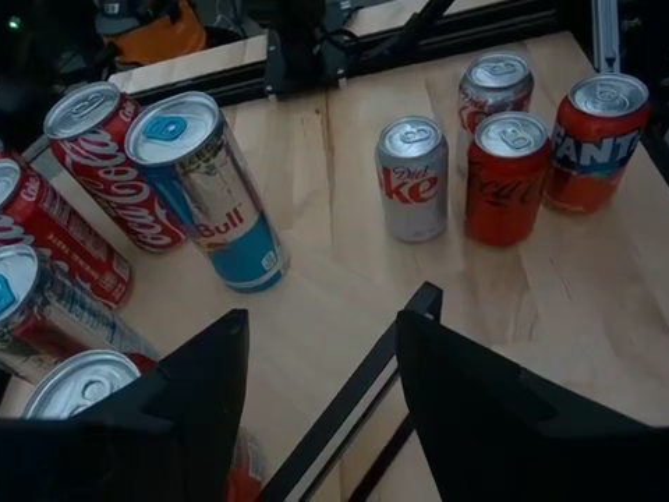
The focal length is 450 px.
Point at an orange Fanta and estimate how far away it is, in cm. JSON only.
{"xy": [595, 140], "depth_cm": 36.7}
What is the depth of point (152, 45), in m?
2.04
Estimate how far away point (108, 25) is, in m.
2.05
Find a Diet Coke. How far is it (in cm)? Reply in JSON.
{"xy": [411, 175], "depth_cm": 39.3}
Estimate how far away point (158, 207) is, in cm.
32.2
